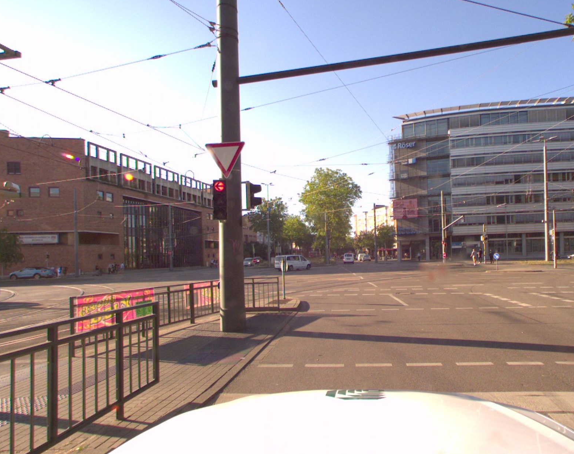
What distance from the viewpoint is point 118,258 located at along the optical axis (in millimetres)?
65451

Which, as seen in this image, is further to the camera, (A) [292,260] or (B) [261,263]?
(B) [261,263]

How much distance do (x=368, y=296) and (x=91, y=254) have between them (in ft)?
189

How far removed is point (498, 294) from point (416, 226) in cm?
5078

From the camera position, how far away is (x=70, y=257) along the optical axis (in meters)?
59.4

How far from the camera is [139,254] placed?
68.9 metres

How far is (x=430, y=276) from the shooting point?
21.8 metres

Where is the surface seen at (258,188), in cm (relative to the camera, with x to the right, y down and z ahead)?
(-52, -79, 792)

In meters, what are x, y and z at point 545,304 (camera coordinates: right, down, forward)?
(7.61, 2.21, 9.23)

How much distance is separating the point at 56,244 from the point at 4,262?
48.5 feet

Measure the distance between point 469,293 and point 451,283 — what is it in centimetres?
449

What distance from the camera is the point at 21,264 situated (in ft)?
196

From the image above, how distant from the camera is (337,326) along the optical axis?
24.9 ft

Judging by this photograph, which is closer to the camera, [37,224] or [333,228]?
[37,224]

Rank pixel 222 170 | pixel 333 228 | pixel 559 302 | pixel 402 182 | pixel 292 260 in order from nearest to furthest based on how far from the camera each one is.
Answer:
pixel 222 170
pixel 559 302
pixel 292 260
pixel 402 182
pixel 333 228

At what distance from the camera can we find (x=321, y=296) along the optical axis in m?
13.7

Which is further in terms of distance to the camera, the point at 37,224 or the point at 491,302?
the point at 37,224

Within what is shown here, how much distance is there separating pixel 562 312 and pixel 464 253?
179 ft

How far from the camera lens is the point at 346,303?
1134 cm

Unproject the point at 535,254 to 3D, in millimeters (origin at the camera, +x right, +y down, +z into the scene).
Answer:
(40534, 4163, 51996)

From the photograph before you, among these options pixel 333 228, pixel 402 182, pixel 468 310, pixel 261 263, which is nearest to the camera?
pixel 468 310

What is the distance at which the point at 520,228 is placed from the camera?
52280mm

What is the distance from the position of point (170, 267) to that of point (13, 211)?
22.1 m
